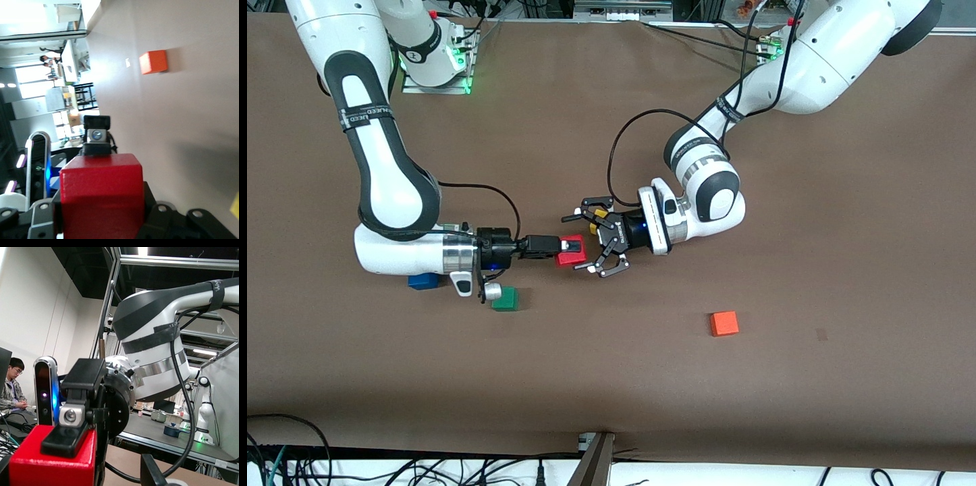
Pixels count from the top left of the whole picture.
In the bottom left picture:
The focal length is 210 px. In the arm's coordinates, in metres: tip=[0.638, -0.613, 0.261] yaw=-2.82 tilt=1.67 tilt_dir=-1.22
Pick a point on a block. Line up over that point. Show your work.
Block: pixel (52, 476)
Spot straight below the gripper: (78, 458)
Error right in the image ≈ -0.012 m
Error up in the image ≈ -0.049 m
Image right, in the arm's axes = (cos(yaw), sin(yaw)) = (cos(-2.82), sin(-2.82)) = (-0.949, -0.316)
Image up, in the arm's axes = (-sin(yaw), cos(yaw)) = (0.316, -0.949)
Move = error right * image right + error up * image up = -0.012 * (-0.949, -0.316) + (-0.049) * (0.316, -0.949) = (-0.004, 0.050) m
Goal = tip + move = (0.638, -0.613) + (-0.004, 0.050) = (0.634, -0.563) m
Length of the move = sqrt((-0.004)^2 + 0.050^2) = 0.050 m
Already lined up (within 0.02 m)? 0.050 >= 0.02, so no
